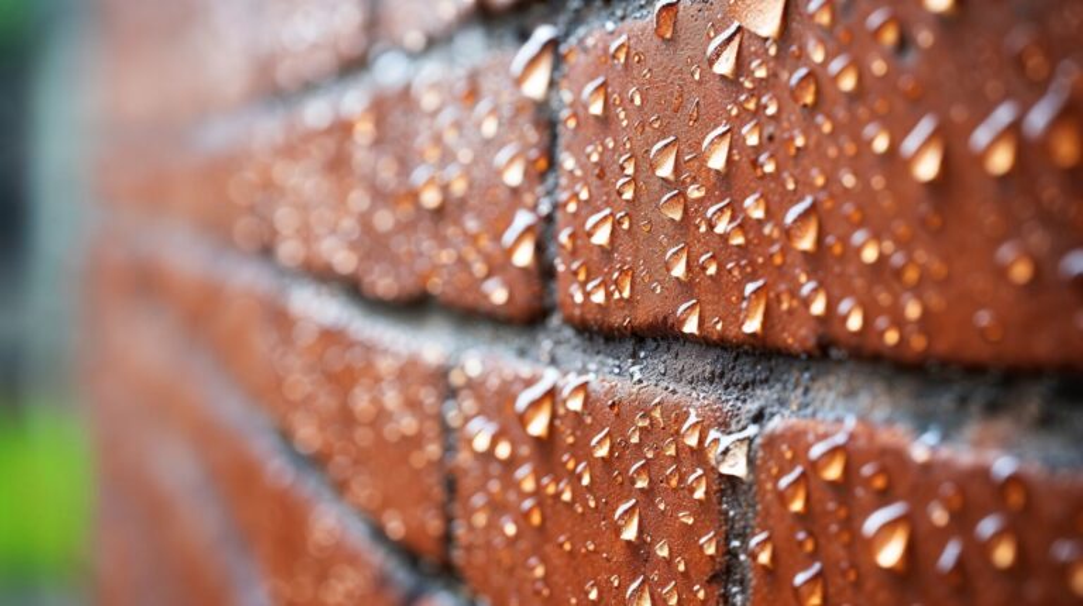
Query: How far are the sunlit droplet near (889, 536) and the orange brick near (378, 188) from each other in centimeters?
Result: 24.2 centimeters.
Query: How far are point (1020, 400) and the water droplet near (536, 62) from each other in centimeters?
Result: 16.1 centimeters.
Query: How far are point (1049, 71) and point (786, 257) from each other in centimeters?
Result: 6.5 centimeters.
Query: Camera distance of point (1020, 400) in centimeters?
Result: 29.2 centimeters.
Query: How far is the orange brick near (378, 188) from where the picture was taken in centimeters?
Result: 50.4 centimeters.
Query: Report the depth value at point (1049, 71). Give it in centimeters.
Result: 27.9 centimeters.
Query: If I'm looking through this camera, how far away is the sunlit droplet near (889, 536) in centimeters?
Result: 30.4 centimeters.
